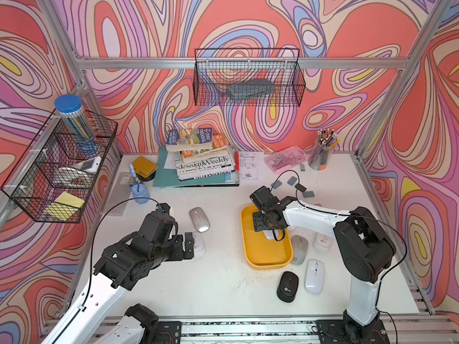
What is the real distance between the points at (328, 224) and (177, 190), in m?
0.695
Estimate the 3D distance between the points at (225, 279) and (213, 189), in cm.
38.8
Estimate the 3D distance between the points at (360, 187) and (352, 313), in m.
0.611
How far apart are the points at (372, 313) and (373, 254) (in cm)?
22.2
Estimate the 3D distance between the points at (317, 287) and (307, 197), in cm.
37.3
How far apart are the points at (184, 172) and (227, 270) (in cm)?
43.0
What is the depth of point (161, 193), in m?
1.084
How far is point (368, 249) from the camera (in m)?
0.518
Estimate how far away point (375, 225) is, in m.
0.530
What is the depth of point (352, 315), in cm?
64.3
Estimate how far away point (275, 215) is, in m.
0.707
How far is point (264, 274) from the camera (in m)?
0.865
